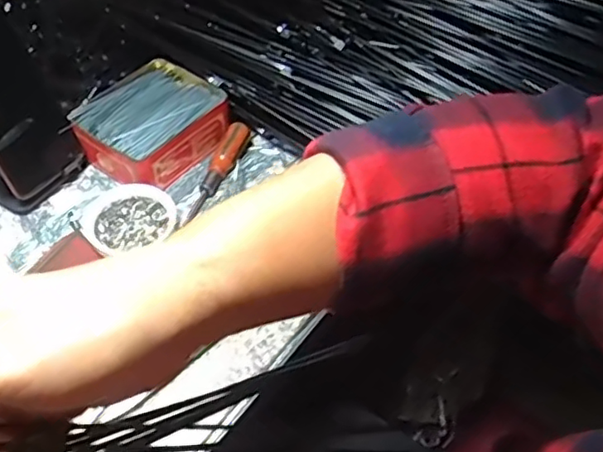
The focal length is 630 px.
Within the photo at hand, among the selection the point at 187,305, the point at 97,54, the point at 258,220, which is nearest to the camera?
the point at 187,305

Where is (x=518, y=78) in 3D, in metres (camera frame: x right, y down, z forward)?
(0.187, -0.127, 0.550)

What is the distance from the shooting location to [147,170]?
53.3 cm

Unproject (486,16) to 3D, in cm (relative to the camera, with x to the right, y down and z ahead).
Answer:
(16.1, -18.3, 55.7)

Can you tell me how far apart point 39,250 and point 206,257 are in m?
0.345

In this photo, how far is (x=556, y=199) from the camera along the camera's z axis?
0.897ft

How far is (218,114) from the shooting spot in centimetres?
58.5

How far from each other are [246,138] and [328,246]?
0.358 meters

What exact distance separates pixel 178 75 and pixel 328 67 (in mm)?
157

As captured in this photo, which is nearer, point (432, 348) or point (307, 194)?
point (307, 194)

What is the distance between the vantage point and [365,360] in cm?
101.8

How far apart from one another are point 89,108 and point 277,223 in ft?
1.289

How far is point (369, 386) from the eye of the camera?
3.364ft

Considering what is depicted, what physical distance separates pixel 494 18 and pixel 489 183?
33.8 centimetres

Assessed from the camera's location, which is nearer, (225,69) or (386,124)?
(386,124)

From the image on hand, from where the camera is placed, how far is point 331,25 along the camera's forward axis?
1.918ft

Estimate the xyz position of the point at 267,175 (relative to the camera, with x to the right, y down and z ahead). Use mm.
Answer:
(-32, -48, 588)

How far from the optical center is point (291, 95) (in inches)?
22.55

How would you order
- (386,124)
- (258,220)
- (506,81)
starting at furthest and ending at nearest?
(506,81) → (386,124) → (258,220)

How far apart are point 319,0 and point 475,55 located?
154 millimetres

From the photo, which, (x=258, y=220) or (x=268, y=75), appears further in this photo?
(x=268, y=75)

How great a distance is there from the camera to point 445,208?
263mm

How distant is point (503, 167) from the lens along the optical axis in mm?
271
